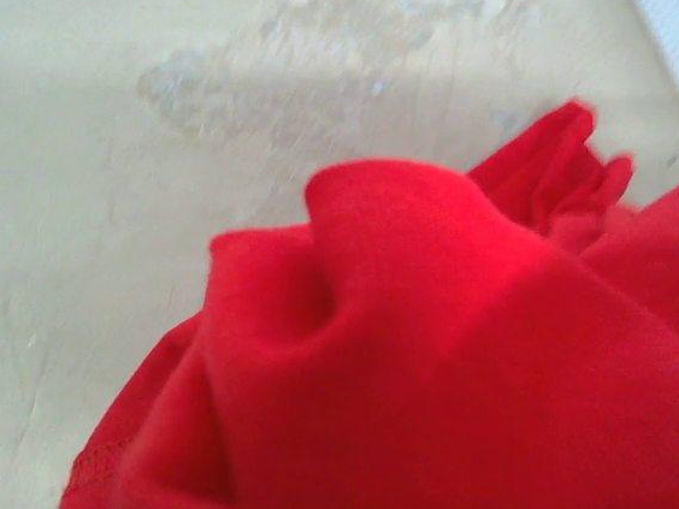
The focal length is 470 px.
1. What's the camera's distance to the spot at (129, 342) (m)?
0.266 m
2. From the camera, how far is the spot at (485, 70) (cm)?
40.5 cm
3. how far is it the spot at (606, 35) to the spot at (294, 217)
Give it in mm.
380 mm
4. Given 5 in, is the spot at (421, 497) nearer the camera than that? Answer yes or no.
yes
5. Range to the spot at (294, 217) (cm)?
31.6 cm
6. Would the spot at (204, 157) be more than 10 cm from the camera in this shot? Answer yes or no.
yes
